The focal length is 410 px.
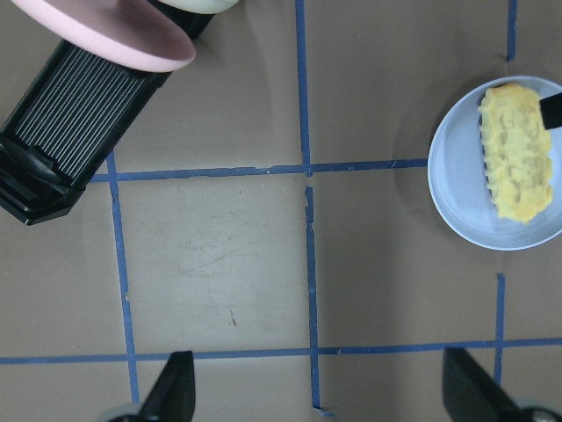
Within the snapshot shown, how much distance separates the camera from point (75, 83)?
1.544ft

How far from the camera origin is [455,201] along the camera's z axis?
499 mm

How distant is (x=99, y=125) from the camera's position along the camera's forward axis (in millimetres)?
478

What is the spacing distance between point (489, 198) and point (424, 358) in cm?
22.3

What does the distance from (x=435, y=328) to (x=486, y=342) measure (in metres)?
0.071

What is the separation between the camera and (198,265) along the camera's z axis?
20.45 inches

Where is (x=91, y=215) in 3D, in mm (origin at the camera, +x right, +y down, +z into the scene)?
(-240, 4, 510)

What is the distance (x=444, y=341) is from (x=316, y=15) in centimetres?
43.6

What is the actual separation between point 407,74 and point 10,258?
0.544 m

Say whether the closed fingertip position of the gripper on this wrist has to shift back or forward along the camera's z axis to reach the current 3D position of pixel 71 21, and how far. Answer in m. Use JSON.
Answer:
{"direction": "forward", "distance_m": 0.133}

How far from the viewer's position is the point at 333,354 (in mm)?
536

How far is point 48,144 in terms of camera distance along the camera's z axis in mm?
483

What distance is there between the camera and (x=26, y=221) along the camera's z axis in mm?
432

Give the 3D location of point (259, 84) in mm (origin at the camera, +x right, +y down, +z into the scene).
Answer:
(-28, -152, 483)

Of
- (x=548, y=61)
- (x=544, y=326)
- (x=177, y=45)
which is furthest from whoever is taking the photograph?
(x=544, y=326)

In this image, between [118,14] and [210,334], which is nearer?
[118,14]

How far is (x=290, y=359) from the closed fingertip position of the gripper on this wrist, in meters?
0.401

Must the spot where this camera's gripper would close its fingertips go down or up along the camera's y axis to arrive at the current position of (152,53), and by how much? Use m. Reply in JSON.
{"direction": "up", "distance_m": 0.194}

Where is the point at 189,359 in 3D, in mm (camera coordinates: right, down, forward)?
(-33, 51, 141)

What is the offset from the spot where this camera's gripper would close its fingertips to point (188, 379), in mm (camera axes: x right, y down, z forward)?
(-45, -1, -22)

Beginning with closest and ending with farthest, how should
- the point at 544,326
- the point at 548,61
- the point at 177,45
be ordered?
1. the point at 177,45
2. the point at 548,61
3. the point at 544,326

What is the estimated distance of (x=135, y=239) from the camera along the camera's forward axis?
51.4cm

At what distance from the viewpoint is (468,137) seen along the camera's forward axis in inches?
19.21

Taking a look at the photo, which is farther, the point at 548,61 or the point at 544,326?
the point at 544,326

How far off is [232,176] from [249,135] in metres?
0.054

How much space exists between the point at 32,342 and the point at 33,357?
0.070ft

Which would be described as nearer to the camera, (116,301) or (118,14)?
(118,14)
